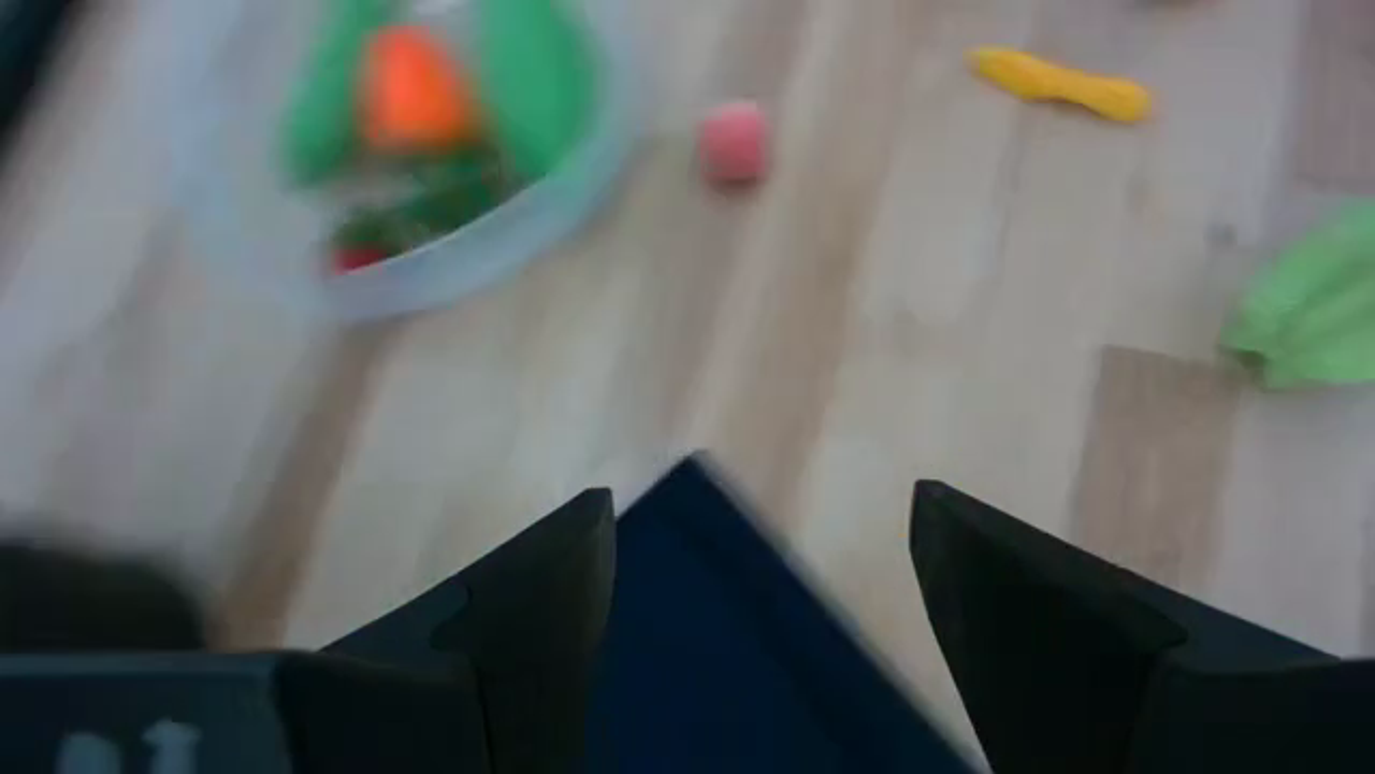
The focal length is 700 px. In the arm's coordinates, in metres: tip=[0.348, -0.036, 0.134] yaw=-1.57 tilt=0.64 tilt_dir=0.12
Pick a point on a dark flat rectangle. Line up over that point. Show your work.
Dark flat rectangle: pixel (731, 624)
Spot straight below the gripper: (761, 561)
Offset right in the picture ≈ -0.010 m
Offset up in the picture ≈ -0.021 m
Picture right, in the arm's axes = (cos(yaw), sin(yaw)) = (cos(-1.57), sin(-1.57)) = (0.001, -1.000)
Picture up, in the arm's axes = (-sin(yaw), cos(yaw)) = (1.000, 0.001)
Move = offset right × picture right + offset up × picture up = -0.010 × (0.001, -1.000) + (-0.021) × (1.000, 0.001) = (-0.021, 0.010) m
Target = tip + move = (0.348, -0.036) + (-0.021, 0.010) = (0.327, -0.026) m
Distance to move = √((-0.021)² + 0.010²) = 0.023 m
Lined up before moving (within 0.02 m)? 0.023 ≥ 0.02, so no
